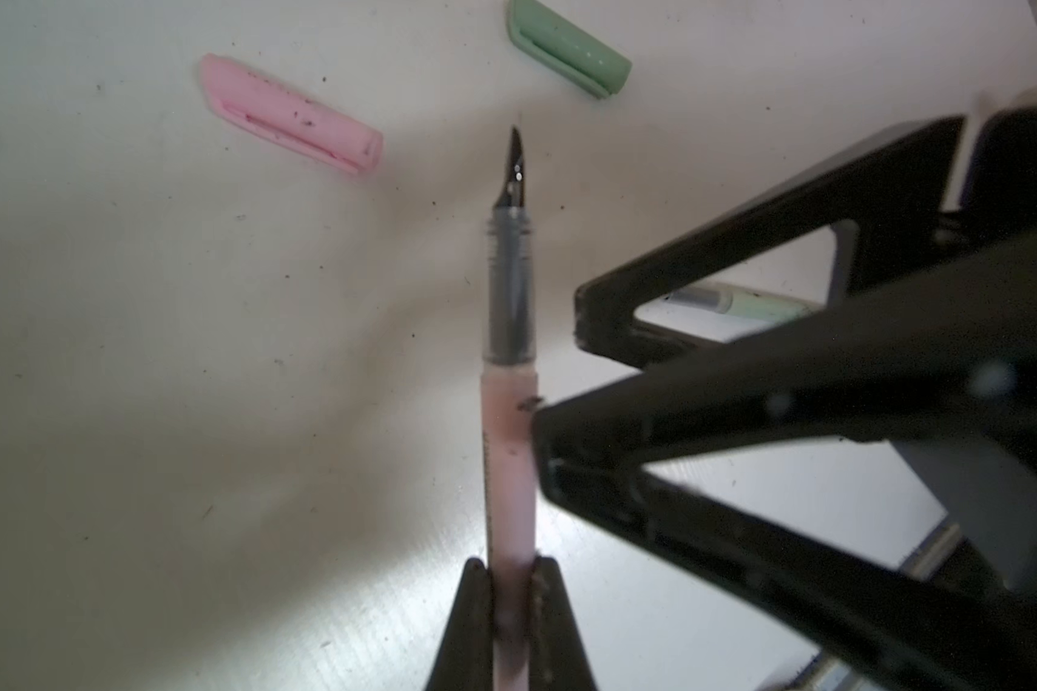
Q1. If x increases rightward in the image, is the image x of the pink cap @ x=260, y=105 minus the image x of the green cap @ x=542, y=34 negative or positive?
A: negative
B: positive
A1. A

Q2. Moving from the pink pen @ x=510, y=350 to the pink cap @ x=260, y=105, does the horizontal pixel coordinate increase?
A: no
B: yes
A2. A

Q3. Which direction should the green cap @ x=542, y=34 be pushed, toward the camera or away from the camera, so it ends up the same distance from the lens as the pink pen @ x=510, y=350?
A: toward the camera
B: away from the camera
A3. A

